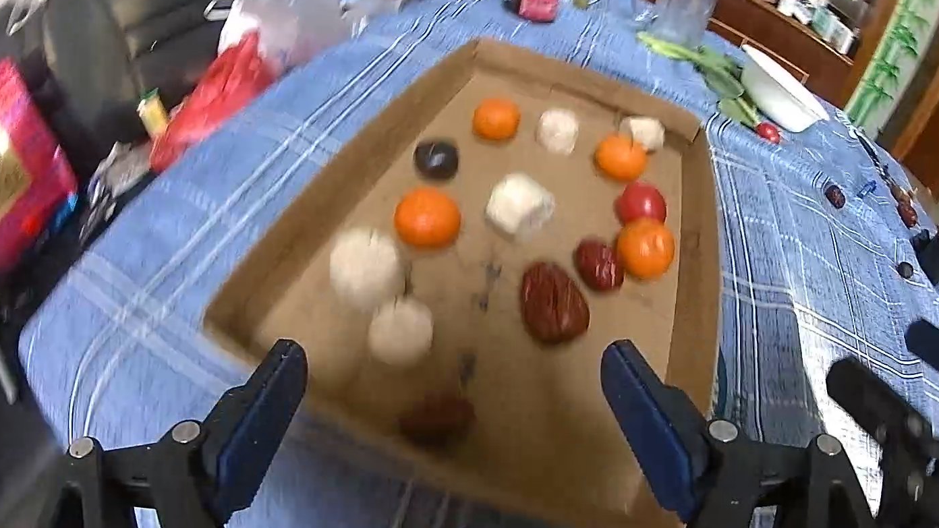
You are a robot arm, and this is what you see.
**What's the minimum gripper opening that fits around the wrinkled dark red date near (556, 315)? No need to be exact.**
approximately 29 mm

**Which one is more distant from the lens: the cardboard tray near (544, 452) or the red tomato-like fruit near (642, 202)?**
the red tomato-like fruit

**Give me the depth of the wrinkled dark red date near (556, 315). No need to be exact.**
approximately 178 mm

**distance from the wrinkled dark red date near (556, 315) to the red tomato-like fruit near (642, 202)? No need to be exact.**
approximately 100 mm

